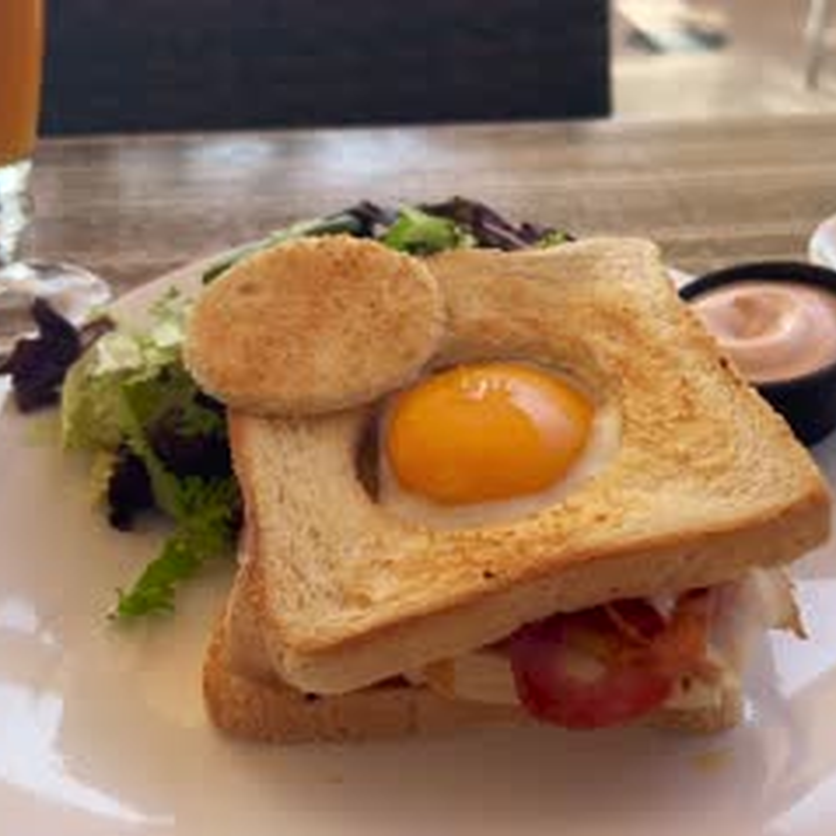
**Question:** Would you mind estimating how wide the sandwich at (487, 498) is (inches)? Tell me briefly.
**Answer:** About 5.2 inches.

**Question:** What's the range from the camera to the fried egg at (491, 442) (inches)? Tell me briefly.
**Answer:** Estimated at 17.9 inches.

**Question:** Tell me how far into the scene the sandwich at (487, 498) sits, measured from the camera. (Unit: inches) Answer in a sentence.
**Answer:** Its depth is about 17.8 inches.

